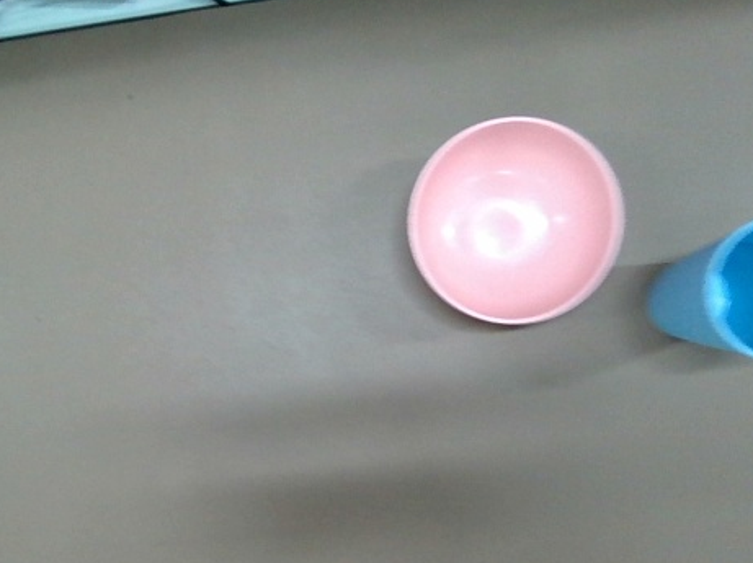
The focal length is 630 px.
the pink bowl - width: 14 centimetres
